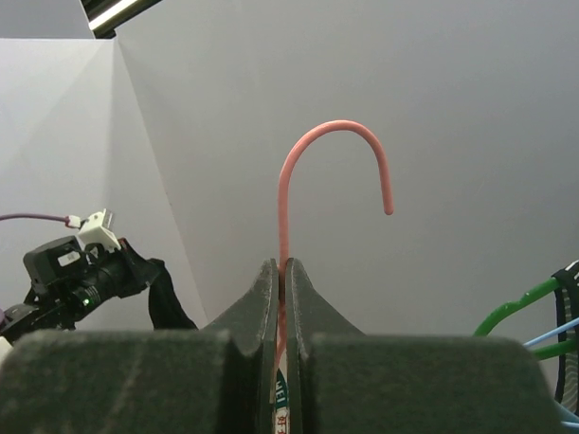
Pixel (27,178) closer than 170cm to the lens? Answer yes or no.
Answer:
Yes.
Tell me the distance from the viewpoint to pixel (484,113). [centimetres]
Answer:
56.0cm.
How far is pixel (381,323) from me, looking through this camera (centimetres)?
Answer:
78.4cm.
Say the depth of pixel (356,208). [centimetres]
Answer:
72.6cm.
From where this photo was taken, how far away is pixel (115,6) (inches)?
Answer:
134.7in.
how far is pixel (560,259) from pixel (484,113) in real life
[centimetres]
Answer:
25.1cm.
